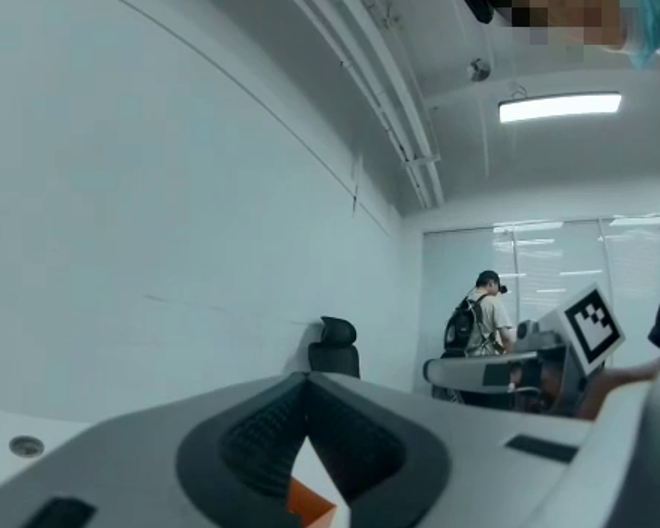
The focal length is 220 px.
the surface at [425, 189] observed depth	2.524 m
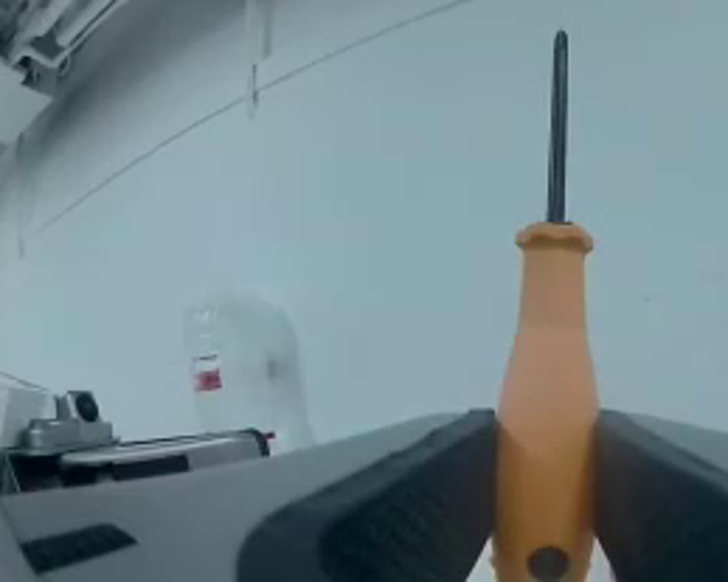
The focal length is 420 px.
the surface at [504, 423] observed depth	0.100 m
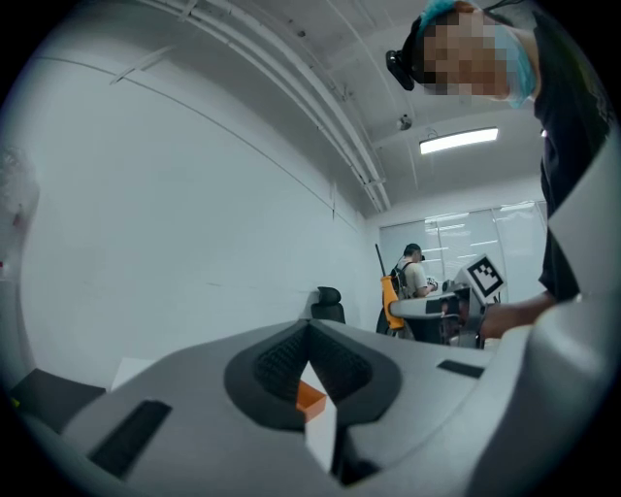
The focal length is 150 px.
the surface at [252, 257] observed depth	0.959 m
